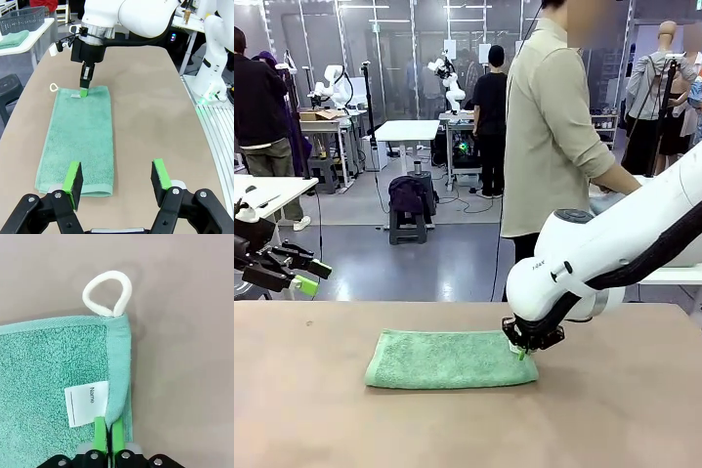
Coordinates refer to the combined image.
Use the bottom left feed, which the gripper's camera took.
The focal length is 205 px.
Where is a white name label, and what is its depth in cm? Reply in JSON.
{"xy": [86, 403], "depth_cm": 14.0}
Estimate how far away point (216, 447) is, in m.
0.151
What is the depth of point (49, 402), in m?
0.149
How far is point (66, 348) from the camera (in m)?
0.139
